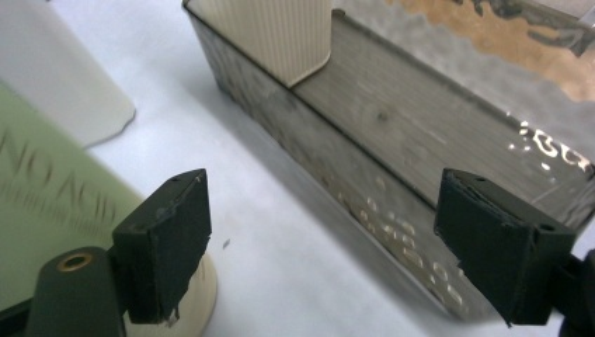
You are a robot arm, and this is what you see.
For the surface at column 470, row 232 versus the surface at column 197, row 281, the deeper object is the surface at column 197, row 281.
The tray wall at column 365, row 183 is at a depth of fifteen centimetres.
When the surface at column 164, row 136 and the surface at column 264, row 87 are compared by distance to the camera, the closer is the surface at column 264, row 87.
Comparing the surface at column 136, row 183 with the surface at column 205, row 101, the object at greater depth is the surface at column 205, row 101.
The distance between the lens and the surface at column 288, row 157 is twenty-three centimetres.
